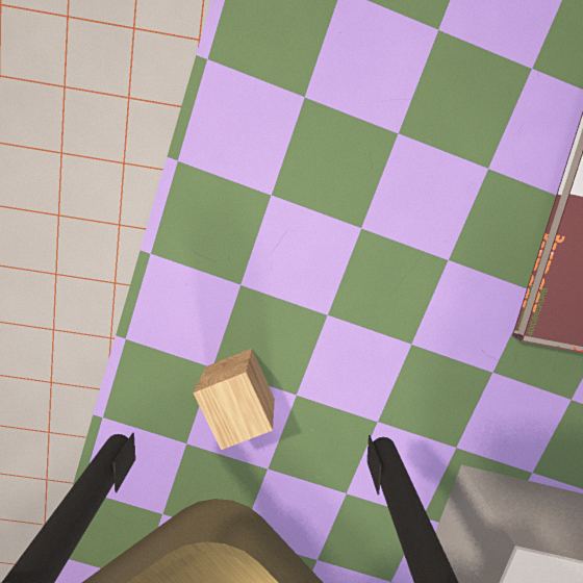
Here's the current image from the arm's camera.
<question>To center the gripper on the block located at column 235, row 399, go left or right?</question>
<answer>Left</answer>
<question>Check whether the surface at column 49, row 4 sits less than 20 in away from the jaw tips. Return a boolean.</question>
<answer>True</answer>
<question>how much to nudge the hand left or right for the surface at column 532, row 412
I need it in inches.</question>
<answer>6.0 in to the right</answer>
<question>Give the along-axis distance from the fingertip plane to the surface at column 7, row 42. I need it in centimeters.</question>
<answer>7.0 cm</answer>
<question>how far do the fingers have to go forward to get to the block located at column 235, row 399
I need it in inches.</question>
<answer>1.4 in</answer>
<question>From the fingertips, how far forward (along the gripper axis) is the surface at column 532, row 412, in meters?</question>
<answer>0.067 m</answer>
